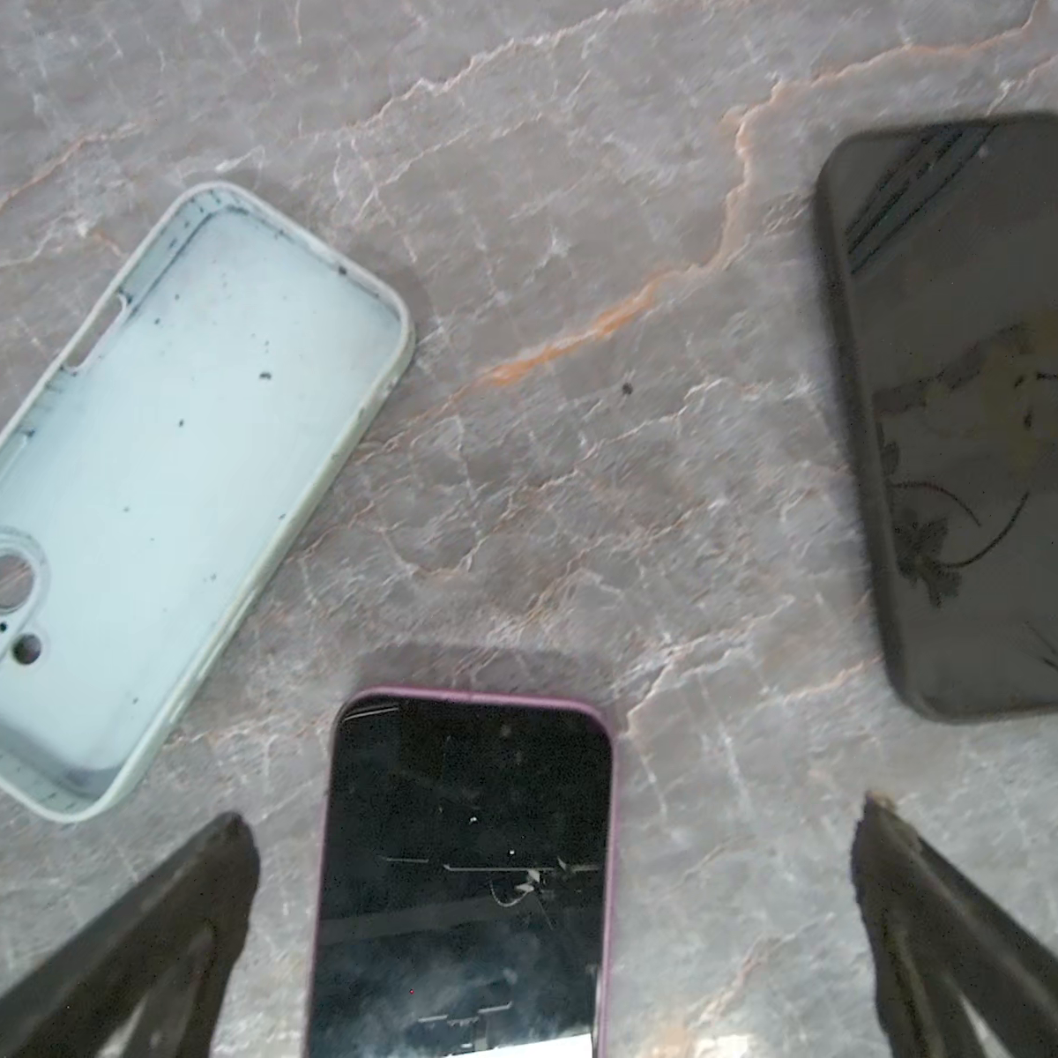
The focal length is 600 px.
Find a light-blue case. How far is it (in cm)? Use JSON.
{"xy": [141, 495], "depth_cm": 16.0}
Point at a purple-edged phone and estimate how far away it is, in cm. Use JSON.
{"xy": [460, 880], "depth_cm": 14.6}
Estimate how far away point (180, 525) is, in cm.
15.9
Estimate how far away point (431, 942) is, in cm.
14.5
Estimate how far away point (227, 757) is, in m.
0.155
